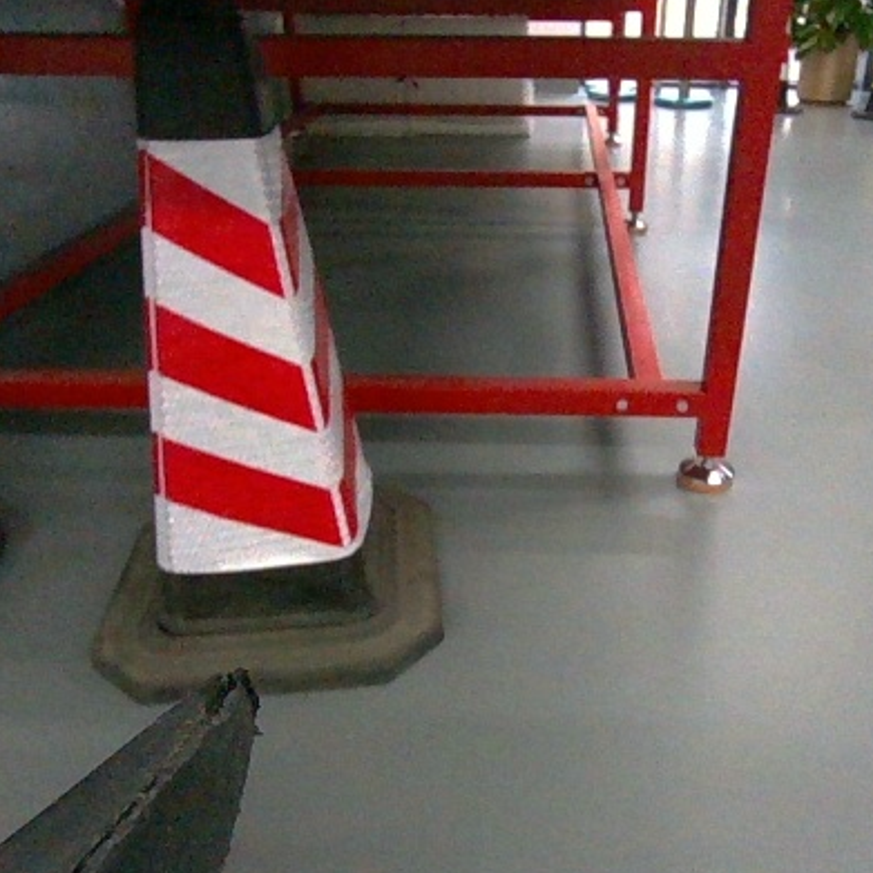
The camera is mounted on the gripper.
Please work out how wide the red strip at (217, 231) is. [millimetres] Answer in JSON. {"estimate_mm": 51}
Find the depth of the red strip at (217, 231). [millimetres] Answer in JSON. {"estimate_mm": 787}
